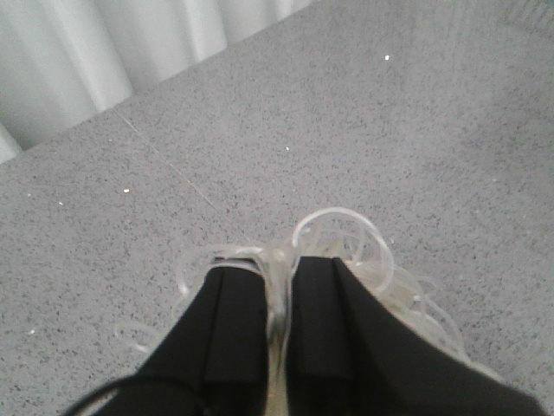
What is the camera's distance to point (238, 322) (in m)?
0.086

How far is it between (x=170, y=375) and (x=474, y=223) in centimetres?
30.4

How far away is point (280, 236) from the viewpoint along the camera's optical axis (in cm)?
33.2

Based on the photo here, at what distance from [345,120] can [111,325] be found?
27.4 centimetres

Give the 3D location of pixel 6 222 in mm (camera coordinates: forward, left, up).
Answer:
(372, 235, -29)

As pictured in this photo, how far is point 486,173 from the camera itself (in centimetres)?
35.6

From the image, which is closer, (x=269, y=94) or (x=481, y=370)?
(x=481, y=370)

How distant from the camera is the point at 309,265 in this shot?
0.111 m

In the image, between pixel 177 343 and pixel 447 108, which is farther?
pixel 447 108

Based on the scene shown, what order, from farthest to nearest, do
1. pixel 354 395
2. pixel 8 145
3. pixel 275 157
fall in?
pixel 8 145 → pixel 275 157 → pixel 354 395

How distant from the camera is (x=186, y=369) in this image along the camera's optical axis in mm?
71

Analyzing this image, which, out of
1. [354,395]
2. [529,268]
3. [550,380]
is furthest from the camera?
[529,268]

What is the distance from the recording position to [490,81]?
43.8 centimetres

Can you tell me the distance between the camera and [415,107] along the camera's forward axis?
42.2 cm

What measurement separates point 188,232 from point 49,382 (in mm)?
135

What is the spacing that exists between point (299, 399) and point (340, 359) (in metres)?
0.011

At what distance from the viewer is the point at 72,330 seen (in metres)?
0.296

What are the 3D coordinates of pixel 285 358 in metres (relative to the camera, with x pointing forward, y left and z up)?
(0.092, -0.002, -0.036)

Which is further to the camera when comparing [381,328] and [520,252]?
[520,252]

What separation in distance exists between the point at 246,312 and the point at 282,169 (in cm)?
29.6

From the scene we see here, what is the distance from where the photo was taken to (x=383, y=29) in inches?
20.98

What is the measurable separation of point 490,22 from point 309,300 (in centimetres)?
54.2

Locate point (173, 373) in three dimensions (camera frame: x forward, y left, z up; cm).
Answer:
(7.0, 1.7, -3.0)
